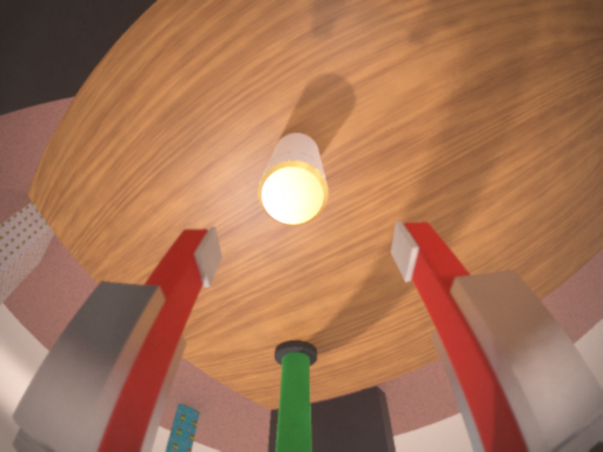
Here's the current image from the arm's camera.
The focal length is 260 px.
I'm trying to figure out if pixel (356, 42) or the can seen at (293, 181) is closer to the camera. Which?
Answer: can seen at (293, 181)
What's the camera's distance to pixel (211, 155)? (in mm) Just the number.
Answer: 307
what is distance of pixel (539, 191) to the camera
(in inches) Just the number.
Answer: 12.6
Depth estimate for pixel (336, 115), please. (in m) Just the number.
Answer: 0.284
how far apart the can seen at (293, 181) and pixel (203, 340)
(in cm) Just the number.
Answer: 46.8
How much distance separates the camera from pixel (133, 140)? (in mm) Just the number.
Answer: 292
